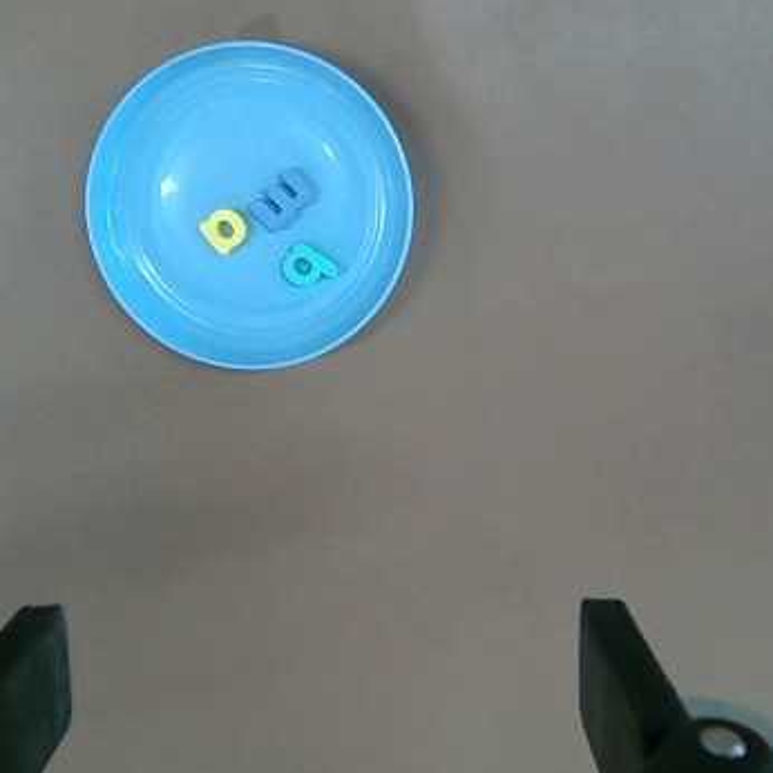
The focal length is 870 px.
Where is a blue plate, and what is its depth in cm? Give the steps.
Position in the image: (199, 153)
Opposite edges: (250, 43), (250, 369)
Size in pixels = 369 - 43 = 326 px
Actual size ≈ 19.7 cm
Distance = focal length × actual size / size in pixels = 870 × 19.7 / 326 = 52.6 cm
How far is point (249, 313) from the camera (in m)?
0.55
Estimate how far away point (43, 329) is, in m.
0.56
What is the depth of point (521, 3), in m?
0.53
